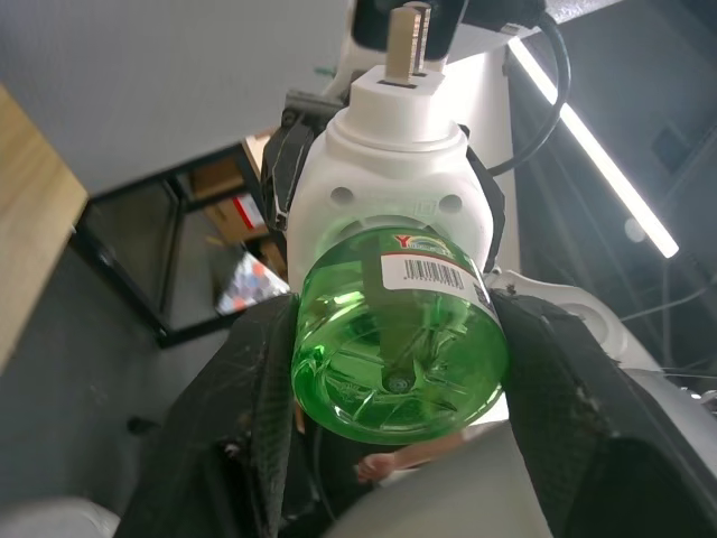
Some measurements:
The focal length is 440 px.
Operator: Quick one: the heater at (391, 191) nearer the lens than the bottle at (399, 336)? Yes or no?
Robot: No.
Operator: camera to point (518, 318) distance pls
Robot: Point (518, 318) sits about 0.083m away.
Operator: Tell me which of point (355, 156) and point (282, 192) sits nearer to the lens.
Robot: Point (355, 156) is in front.
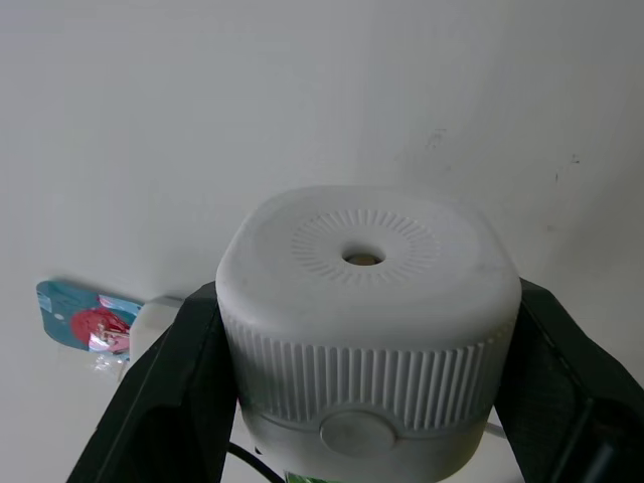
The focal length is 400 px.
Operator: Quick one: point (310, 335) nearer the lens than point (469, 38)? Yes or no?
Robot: Yes.
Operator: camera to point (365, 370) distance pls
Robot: Point (365, 370) sits about 0.063m away.
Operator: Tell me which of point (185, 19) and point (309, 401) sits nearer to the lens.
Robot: Point (309, 401) is in front.
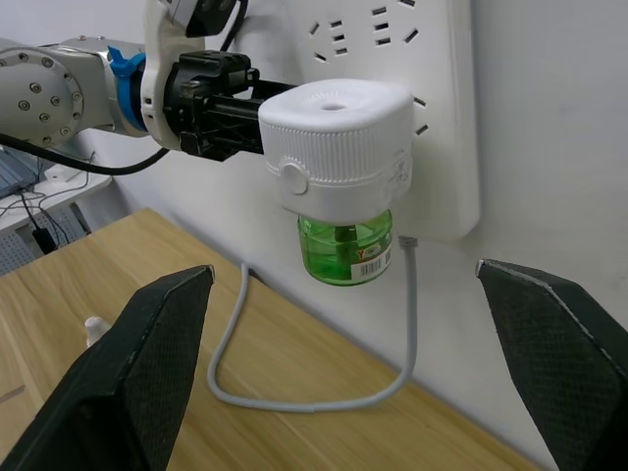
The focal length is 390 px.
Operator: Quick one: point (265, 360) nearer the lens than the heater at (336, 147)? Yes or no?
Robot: No.
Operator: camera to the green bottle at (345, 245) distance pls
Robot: The green bottle at (345, 245) sits about 0.172m away.
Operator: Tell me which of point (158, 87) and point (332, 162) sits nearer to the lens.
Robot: Point (332, 162) is in front.
